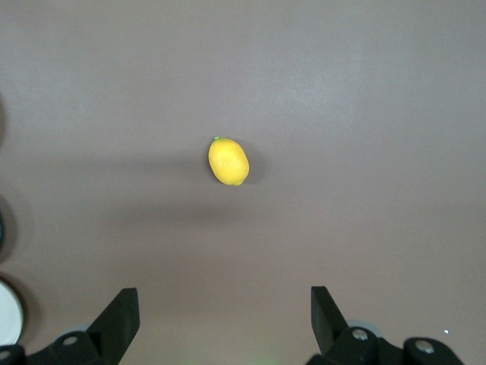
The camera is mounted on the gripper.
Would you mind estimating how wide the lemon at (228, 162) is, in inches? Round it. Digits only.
3

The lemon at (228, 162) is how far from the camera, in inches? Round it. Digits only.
20

